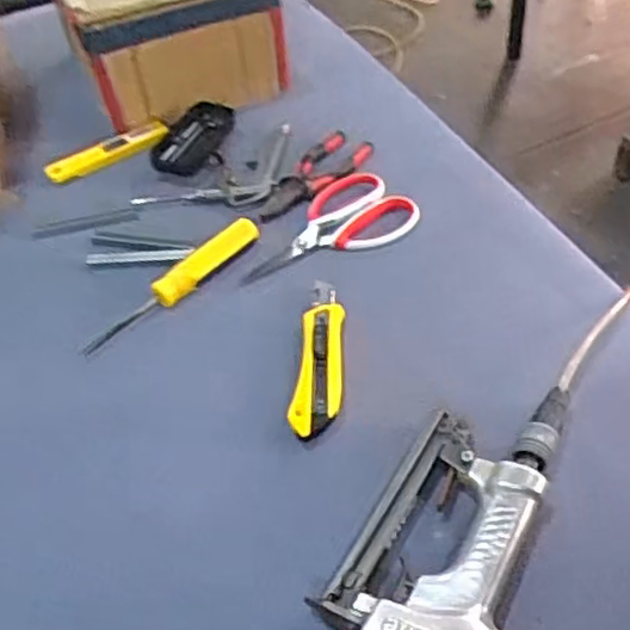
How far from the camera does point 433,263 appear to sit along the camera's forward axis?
711mm

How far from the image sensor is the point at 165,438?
593 millimetres

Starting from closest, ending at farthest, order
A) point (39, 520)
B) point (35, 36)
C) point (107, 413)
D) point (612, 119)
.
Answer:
point (39, 520) < point (107, 413) < point (35, 36) < point (612, 119)

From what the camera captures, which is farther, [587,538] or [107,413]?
[107,413]

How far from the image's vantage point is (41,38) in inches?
41.58

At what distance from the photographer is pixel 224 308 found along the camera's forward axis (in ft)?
2.252

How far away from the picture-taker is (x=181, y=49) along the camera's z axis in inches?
33.46

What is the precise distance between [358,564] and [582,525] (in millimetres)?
169

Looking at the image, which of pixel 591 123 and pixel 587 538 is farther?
pixel 591 123

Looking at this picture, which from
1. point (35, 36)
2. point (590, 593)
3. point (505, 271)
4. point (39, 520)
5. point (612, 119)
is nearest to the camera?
point (590, 593)

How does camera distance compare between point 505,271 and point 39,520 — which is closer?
point 39,520

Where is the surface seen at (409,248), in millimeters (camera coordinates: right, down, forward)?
(92, -62, 727)

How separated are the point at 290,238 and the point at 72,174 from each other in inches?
10.29

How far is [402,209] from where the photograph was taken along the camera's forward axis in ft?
2.465

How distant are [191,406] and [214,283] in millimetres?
133

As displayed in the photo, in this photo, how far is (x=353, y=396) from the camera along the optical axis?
600 mm

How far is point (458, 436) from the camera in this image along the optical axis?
54.6cm

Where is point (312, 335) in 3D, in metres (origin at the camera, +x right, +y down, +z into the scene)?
(-0.002, 0.019, 0.636)

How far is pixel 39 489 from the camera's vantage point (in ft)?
1.881

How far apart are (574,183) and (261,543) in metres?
1.632

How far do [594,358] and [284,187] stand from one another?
0.360m

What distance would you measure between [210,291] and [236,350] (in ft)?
0.223

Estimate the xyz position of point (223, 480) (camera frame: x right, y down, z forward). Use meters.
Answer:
(-0.068, 0.124, 0.560)
